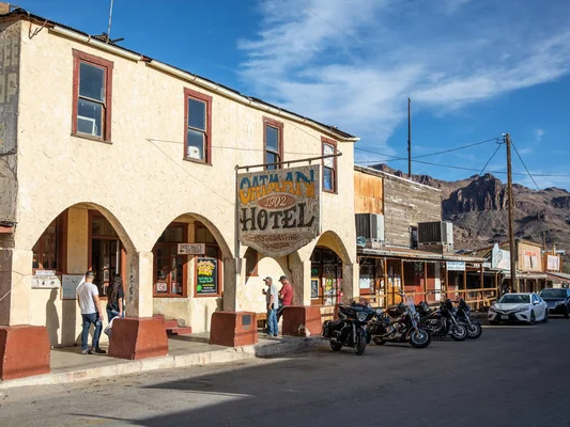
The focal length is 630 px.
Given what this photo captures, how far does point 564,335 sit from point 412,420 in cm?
1520

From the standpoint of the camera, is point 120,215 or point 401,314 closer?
point 120,215

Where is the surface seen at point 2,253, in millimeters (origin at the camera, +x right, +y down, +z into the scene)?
(-5039, 716, 11141)

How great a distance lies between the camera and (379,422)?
25.3ft

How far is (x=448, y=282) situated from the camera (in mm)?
37608

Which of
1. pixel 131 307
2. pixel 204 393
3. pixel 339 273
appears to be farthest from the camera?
pixel 339 273

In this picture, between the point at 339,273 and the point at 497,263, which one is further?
the point at 497,263

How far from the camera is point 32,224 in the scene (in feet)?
37.4

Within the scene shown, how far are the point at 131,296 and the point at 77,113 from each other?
13.3 ft

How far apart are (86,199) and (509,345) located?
12.2m

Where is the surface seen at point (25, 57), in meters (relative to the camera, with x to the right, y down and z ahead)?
(-4.82, -2.90, 11.57)

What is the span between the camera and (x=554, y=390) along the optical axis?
1019 cm

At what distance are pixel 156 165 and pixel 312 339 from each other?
6603mm

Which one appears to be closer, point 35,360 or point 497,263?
point 35,360

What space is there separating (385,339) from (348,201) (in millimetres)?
5533

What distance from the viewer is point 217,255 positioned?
18829mm

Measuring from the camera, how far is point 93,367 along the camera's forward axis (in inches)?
448

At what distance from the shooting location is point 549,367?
12.9m

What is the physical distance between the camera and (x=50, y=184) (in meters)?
11.8

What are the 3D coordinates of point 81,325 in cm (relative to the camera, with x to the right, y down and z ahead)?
(-469, 258, 1443)

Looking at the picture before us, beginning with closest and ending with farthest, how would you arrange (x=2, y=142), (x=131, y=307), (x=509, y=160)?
(x=2, y=142) < (x=131, y=307) < (x=509, y=160)

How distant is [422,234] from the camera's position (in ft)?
107

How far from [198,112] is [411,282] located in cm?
1907
